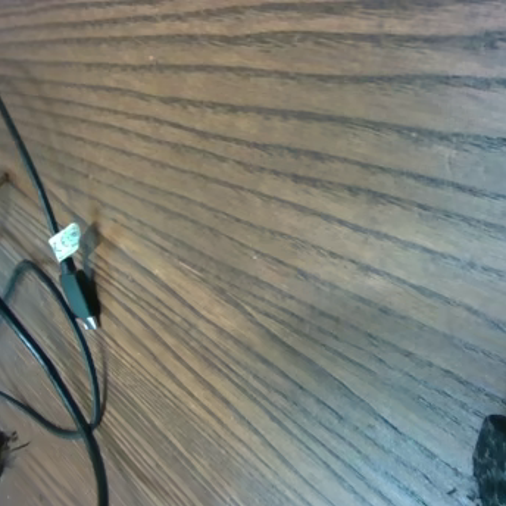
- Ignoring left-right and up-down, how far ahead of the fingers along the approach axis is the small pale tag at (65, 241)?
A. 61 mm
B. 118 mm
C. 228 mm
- B
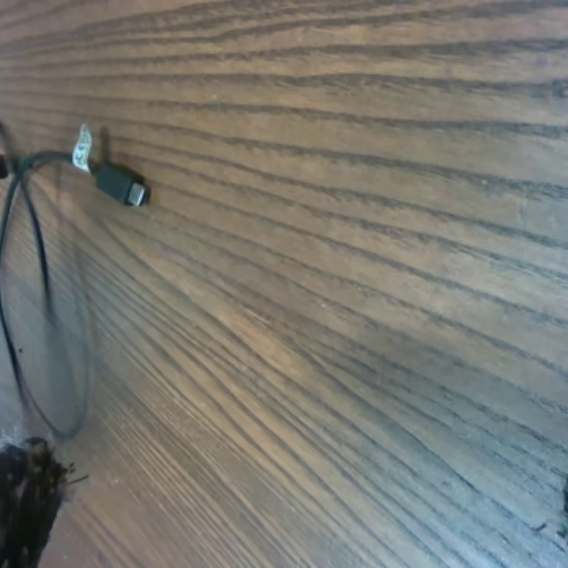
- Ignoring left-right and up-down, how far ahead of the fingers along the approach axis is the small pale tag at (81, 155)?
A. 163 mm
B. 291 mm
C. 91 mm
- A
